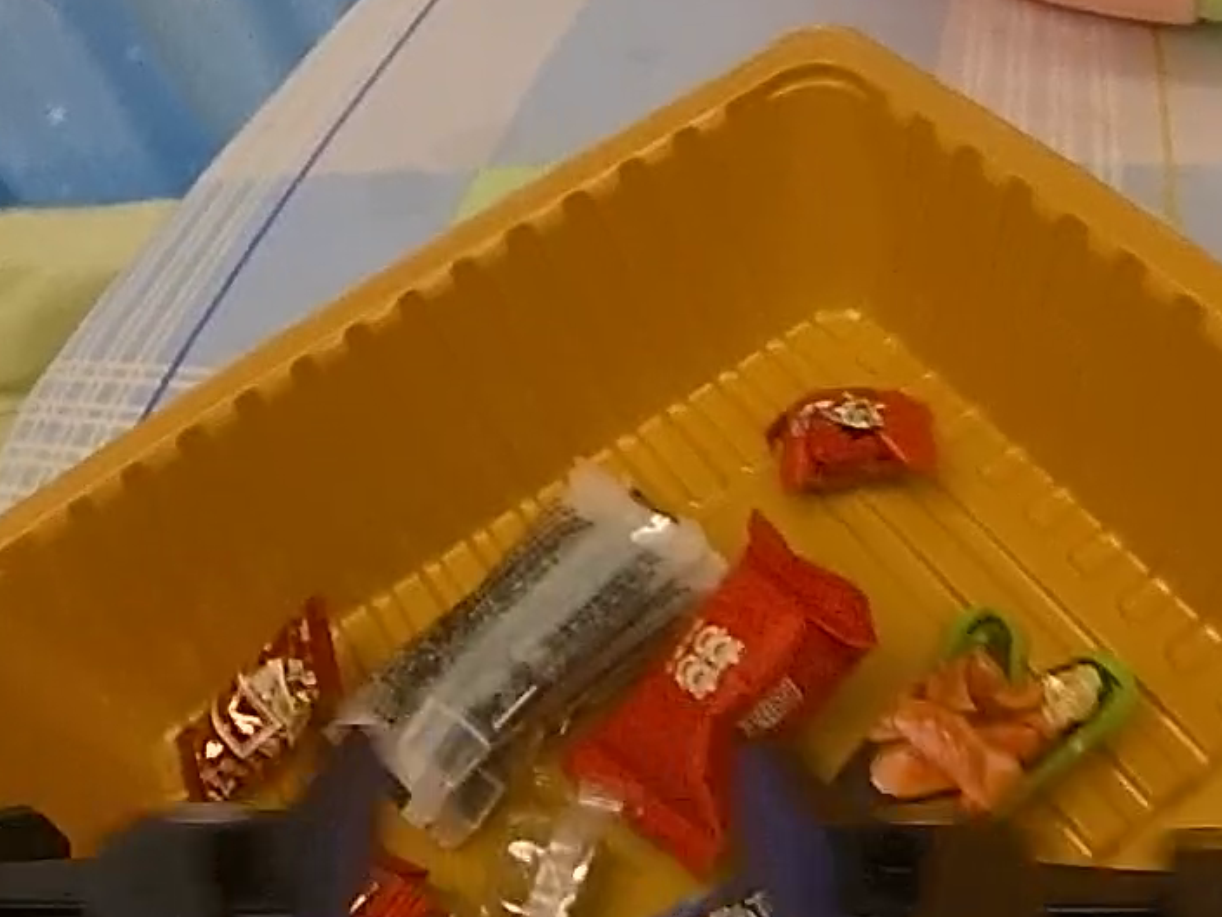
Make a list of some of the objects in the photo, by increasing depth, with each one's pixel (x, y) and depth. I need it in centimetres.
red candy wrapper: [781, 629], 24.1 cm
clear plastic snack packet: [566, 615], 27.0 cm
brown candy wrapper: [278, 704], 28.3 cm
red candy wrapper: [828, 440], 29.0 cm

